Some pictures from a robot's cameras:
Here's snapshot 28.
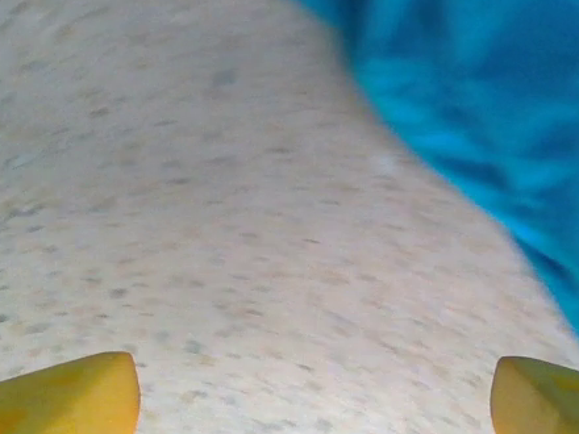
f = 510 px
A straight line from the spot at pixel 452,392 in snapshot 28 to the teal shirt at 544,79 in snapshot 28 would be 11.8 cm long.
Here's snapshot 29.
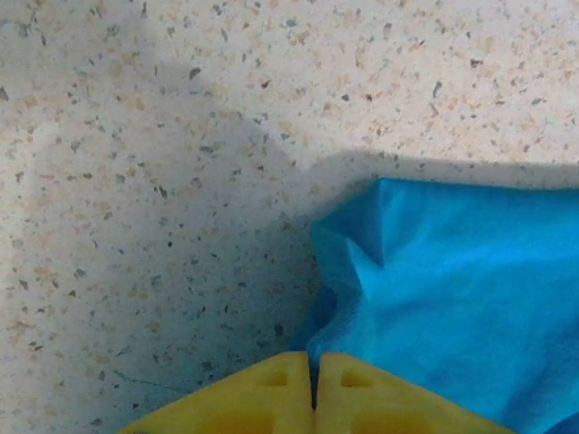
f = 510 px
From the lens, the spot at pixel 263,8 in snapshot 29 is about 16.9 cm away.
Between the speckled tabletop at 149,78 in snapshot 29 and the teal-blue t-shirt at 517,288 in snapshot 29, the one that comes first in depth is the speckled tabletop.
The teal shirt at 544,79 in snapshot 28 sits 17.2 cm from the camera.
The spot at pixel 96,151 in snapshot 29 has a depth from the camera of 16.3 cm.
